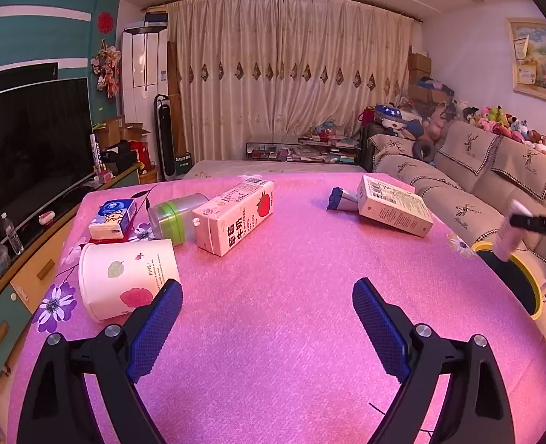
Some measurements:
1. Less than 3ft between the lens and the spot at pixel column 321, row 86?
no
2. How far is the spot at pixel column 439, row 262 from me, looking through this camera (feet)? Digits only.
0.8
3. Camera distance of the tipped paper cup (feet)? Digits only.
0.5
